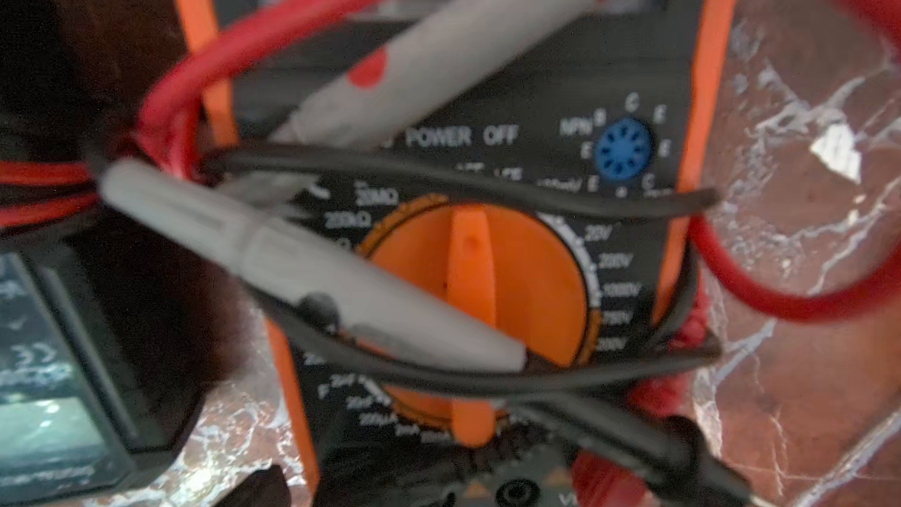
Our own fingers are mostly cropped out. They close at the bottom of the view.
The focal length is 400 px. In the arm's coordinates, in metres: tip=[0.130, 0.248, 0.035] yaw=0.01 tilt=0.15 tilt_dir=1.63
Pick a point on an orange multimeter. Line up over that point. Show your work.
Orange multimeter: pixel (471, 280)
Where the gripper would land: (474, 486)
Offset right in the image ≈ 0.000 m
Offset up in the image ≈ 0.055 m
Image right, in the arm's axes = (cos(yaw), sin(yaw)) = (cos(0.01), sin(0.01)) = (1.000, 0.010)
Image up, in the arm's axes = (-sin(yaw), cos(yaw)) = (-0.010, 1.000)
Move = offset right · image right + offset up · image up = 0.000 · (1.000, 0.010) + 0.055 · (-0.010, 1.000) = (-0.001, 0.055) m
New position = tip + move = (0.130, 0.248) + (-0.001, 0.055) = (0.129, 0.303) m
Distance to move = √((-0.001)² + 0.055²) = 0.055 m
Lined up to begin with (within 0.02 m)? 0.055 ≥ 0.02, so no
